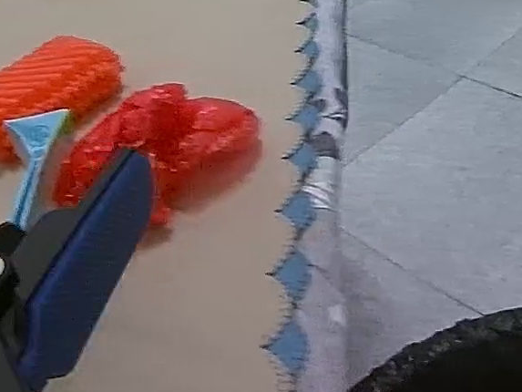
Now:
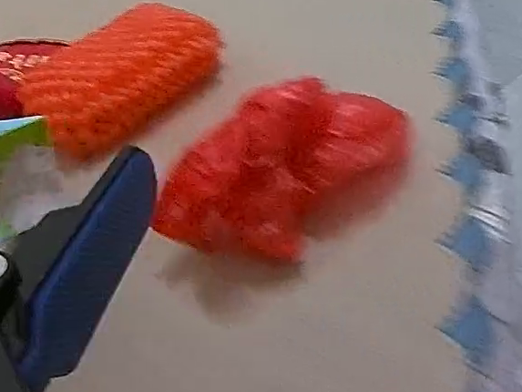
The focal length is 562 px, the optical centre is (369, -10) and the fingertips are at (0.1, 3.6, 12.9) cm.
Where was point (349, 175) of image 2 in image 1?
[205, 159]
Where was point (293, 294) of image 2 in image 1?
[157, 252]
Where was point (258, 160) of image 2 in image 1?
[129, 145]
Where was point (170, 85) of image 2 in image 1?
[78, 101]
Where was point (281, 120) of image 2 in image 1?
[148, 115]
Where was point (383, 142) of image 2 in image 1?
[233, 134]
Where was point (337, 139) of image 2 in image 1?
[195, 131]
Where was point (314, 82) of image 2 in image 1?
[178, 88]
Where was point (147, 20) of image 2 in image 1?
[60, 49]
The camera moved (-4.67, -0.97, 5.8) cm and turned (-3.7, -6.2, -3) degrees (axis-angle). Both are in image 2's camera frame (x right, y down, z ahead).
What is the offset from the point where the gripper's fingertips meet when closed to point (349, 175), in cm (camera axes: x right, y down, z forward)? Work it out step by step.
In image 1: (205, 159)
Lens distortion: too large to triangulate
Depth ≈ 20.7 cm
Right of the camera ≈ -0.8 cm
Down from the camera ≈ 7.1 cm
Offset = (right, down, depth) − fingertips = (-0.8, 7.1, 20.7) − (0.1, 3.6, 12.9) = (-0.9, 3.5, 7.8) cm
Between the fingers? no
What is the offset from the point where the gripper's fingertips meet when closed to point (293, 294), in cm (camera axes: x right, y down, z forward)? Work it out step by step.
In image 1: (157, 252)
Lens distortion: significant, but it mostly cancels in the depth
With the camera's turn undone = (157, 252) rotated by (3.7, 6.2, 3) degrees = (217, 192)
Shift in y = 192 − 294 = -102 px
Pixels from centre = 192 − (-10) = 202 px
Depth = (focal length × move down − pixels from centre × move ahead) / shift = (562 × (-0.97) − 202 × 5.8) / (-102) = (-545.14 − 1171.6) / (-102) = -1716.74 / (-102) = 16.8 cm
Right of the camera ≈ -2.6 cm
Down from the camera ≈ 10.2 cm
Offset = (right, down, depth) − fingertips = (-2.6, 10.2, 16.8) − (0.1, 3.6, 12.9) = (-2.7, 6.6, 3.9) cm
Between the fingers? no
